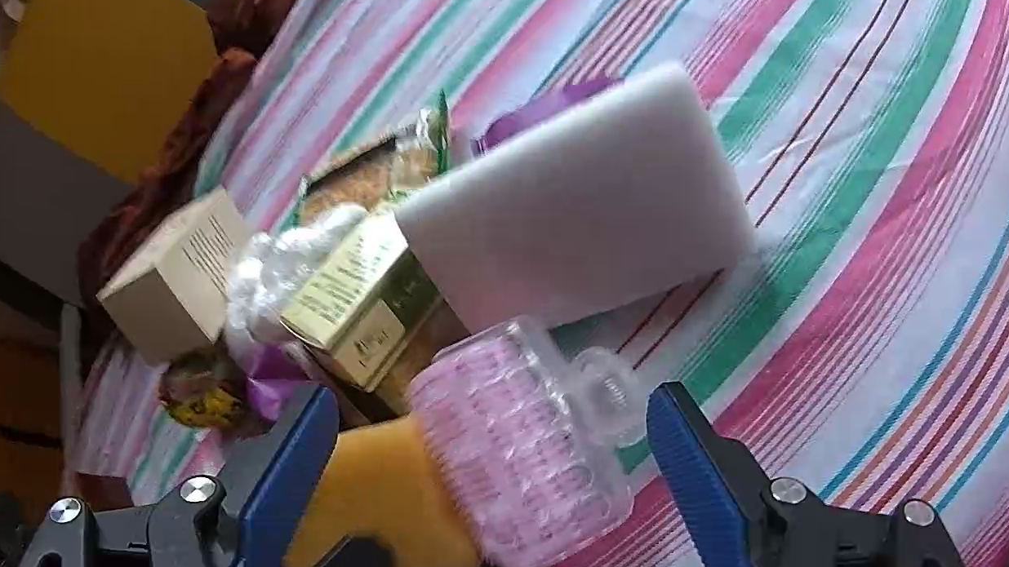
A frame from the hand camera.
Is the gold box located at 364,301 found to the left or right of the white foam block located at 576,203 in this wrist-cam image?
left

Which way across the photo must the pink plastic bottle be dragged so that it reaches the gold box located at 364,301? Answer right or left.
left

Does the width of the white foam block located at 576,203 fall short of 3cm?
no

